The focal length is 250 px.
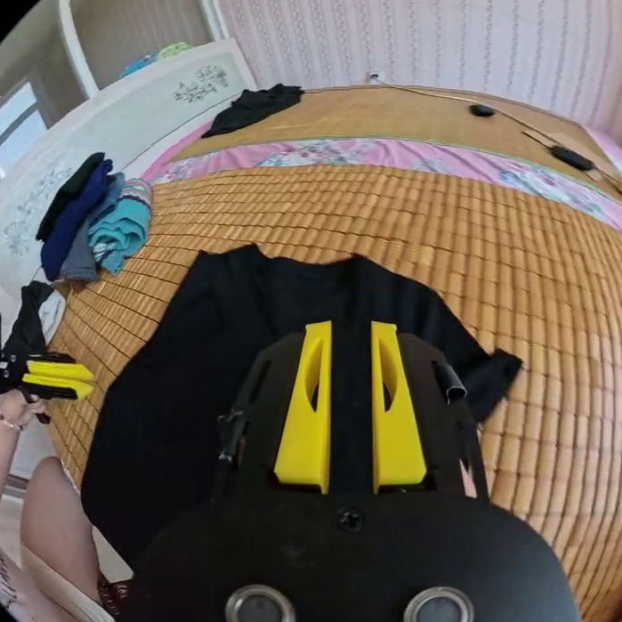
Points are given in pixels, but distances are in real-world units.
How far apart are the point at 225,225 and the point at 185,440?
43.5 cm

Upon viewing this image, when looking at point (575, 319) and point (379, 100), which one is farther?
point (379, 100)

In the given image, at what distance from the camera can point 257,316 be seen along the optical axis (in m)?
0.364

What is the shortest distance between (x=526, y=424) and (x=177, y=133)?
1774mm

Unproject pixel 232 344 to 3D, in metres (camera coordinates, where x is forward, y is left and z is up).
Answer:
(0.350, 0.113, -0.047)

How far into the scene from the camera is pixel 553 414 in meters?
0.182

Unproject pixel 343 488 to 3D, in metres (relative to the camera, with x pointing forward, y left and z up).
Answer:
(0.215, -0.027, -0.180)

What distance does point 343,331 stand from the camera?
1.033ft

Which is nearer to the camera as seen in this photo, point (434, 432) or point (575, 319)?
point (434, 432)

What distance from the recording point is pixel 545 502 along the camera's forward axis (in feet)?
0.440

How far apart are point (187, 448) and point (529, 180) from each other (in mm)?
840

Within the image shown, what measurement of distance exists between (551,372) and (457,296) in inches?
6.37

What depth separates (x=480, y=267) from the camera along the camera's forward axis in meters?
0.311

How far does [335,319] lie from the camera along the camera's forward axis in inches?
12.85

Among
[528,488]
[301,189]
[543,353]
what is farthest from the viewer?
[301,189]

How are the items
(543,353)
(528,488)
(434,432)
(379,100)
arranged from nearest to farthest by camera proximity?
(434,432)
(528,488)
(543,353)
(379,100)

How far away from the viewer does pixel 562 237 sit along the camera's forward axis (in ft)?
0.968

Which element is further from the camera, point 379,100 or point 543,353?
point 379,100

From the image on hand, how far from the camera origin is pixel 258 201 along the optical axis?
0.556 metres

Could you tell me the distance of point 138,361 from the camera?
37.2cm

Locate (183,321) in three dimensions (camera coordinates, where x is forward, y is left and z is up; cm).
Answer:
(39.7, 21.5, -1.6)

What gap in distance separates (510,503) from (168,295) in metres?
0.613

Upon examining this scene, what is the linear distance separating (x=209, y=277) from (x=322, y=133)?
2.126 ft
